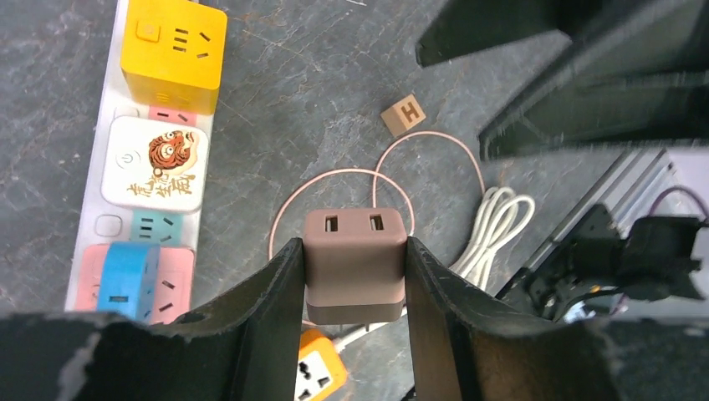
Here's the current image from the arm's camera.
### Tell me, which is closer to the gripper's fingertips: the yellow cube adapter at (173, 54) or the brown two-port USB plug? Answer in JSON.
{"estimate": "brown two-port USB plug"}

### With the brown two-port USB plug as the goal, is the required motion of the tiger adapter at (155, 163) to the left or to the right in the image? Answer in JSON.
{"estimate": "right"}

### Up or down in the image: which way must the brown two-port USB plug move to reach the tiger adapter at (155, 163)? Answer in JSON.
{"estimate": "up"}

### To end up at the brown two-port USB plug, does the tiger adapter at (155, 163) have to move farther from the camera or closer to it? Answer in JSON.
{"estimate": "closer"}

